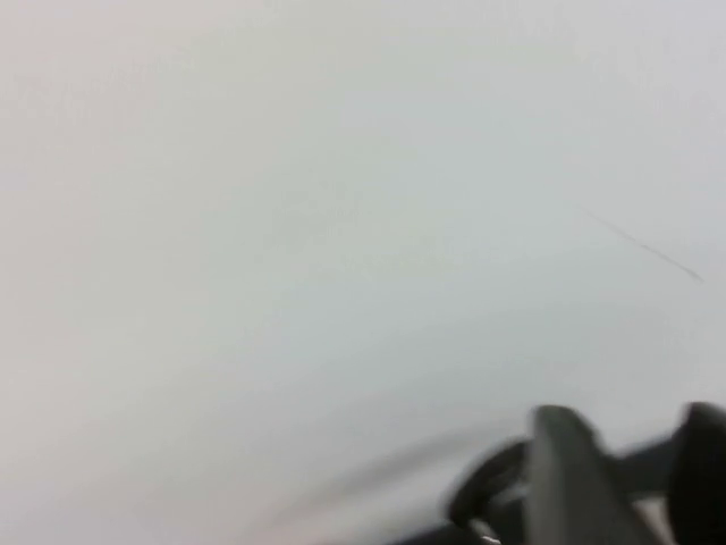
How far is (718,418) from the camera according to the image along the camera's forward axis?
0.104 meters

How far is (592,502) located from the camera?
80 millimetres

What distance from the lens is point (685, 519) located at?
10.9 centimetres

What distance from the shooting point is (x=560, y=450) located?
3.65 inches
